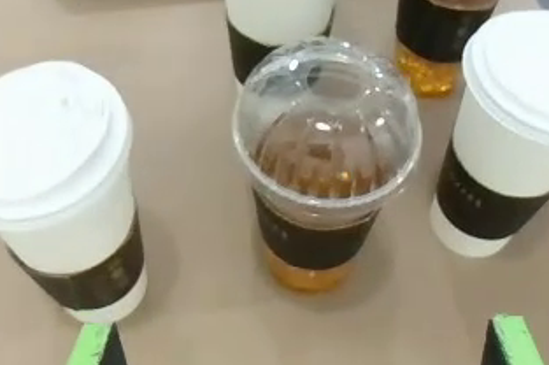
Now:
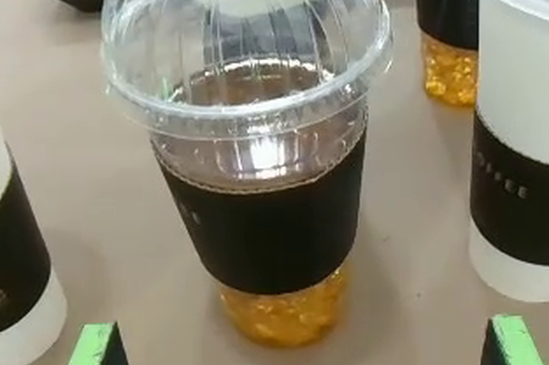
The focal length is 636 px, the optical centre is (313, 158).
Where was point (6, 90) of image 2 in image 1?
[32, 62]
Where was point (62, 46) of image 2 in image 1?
[76, 16]
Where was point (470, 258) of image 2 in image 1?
[431, 223]
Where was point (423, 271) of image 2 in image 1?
[400, 233]
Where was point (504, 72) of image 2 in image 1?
[479, 140]
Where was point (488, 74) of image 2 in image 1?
[467, 134]
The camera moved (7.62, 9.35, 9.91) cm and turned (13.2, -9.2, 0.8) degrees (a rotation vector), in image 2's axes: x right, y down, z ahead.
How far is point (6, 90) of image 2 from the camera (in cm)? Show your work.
Match in image 1: (32, 62)
Lens distortion: too large to triangulate
Estimated depth ≈ 44.2 cm
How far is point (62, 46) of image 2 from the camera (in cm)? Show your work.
Match in image 1: (76, 16)
Lens distortion: too large to triangulate
Estimated depth ≈ 48.5 cm
